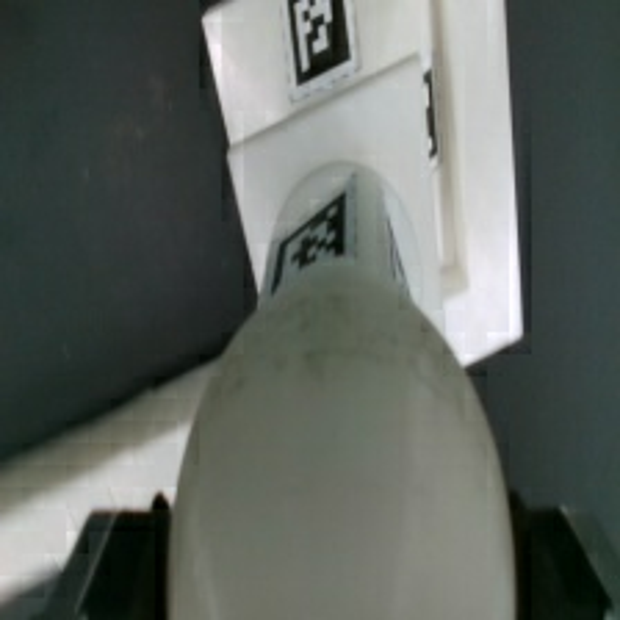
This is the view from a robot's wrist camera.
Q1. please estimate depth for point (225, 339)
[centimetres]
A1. 21.7 centimetres.

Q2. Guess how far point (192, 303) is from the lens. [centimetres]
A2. 21.2 centimetres.

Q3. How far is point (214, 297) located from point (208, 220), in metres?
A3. 0.022 metres.

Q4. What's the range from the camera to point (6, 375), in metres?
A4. 0.220 metres.

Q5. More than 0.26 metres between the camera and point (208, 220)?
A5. Nope.

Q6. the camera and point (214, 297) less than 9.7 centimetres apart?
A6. Nope.

